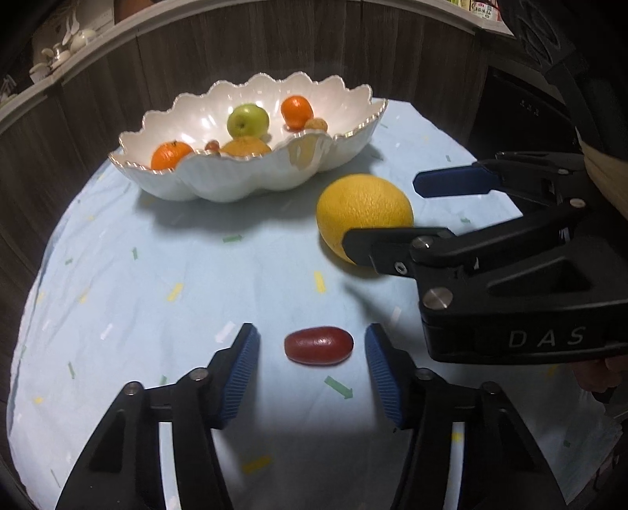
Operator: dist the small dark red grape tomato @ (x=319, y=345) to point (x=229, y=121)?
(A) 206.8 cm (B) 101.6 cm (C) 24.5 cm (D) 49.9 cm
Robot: (C) 24.5 cm
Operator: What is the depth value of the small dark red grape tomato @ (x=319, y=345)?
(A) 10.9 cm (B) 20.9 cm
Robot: (A) 10.9 cm
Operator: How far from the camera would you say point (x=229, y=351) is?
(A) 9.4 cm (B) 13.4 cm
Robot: (A) 9.4 cm
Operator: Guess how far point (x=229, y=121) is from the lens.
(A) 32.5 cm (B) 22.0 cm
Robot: (B) 22.0 cm
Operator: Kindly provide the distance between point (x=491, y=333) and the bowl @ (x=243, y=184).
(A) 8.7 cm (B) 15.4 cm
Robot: (B) 15.4 cm
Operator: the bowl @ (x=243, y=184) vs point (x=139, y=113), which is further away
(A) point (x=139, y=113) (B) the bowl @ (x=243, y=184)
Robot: (A) point (x=139, y=113)
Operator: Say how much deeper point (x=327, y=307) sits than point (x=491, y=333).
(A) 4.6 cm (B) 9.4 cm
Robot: (B) 9.4 cm
